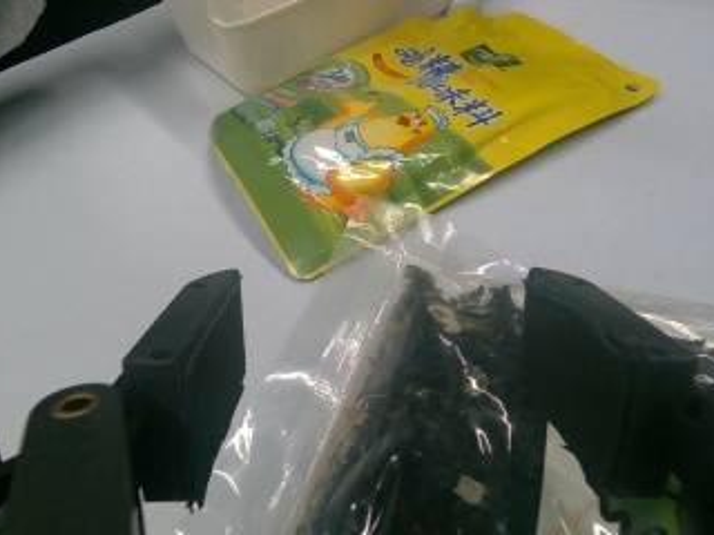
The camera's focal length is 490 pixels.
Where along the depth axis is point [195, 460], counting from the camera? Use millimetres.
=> 72 millimeters
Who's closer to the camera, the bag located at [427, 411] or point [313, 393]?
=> the bag located at [427, 411]
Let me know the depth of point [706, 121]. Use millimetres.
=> 226 millimeters
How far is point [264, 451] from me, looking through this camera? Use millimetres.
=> 155 millimeters
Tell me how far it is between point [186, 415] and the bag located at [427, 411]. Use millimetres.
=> 73 millimeters
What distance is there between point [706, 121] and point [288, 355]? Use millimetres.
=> 215 millimeters
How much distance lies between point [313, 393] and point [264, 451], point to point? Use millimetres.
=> 25 millimeters
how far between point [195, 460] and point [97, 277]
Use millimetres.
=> 181 millimeters
